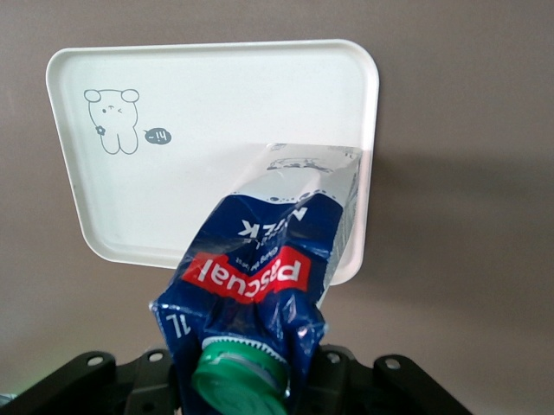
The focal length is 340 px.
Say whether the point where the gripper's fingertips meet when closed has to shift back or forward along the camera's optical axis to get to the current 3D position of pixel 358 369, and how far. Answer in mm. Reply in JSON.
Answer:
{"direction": "back", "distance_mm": 55}

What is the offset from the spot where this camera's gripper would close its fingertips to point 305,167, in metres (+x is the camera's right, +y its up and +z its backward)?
(0.027, 0.086, -0.046)

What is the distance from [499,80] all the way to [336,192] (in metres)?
0.184

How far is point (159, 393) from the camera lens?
0.091 m

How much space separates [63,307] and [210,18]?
1.337 ft

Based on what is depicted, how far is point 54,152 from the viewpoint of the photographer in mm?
360

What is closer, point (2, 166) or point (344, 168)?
point (344, 168)

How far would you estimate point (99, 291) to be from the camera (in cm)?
42.0

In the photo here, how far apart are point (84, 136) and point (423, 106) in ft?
1.072

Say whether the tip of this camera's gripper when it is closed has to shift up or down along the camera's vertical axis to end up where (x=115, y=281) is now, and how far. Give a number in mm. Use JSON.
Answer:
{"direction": "down", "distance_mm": 29}

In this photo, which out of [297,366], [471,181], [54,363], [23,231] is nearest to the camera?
[297,366]

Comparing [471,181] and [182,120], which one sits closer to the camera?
[471,181]

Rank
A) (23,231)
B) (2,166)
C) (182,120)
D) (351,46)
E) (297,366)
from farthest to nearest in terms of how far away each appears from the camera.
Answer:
(23,231) > (2,166) > (182,120) > (351,46) > (297,366)

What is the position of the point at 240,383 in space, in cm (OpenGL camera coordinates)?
(-1.0, -4.7, -8.9)

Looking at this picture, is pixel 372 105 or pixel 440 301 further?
pixel 440 301

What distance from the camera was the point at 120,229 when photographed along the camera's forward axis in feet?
1.239

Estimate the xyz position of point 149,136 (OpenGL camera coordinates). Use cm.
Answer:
(-12.8, 7.2, -32.9)

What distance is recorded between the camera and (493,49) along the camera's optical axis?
0.810 ft

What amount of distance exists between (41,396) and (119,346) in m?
0.407

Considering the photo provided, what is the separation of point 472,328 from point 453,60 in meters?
0.253

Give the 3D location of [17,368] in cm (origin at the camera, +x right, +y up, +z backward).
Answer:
(-40.4, -24.8, -51.4)

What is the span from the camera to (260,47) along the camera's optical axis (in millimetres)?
279

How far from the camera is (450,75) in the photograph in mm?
259

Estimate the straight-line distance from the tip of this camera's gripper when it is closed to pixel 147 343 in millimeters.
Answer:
336

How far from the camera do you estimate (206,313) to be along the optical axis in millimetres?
100

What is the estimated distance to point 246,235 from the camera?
0.458ft

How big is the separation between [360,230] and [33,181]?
367 mm
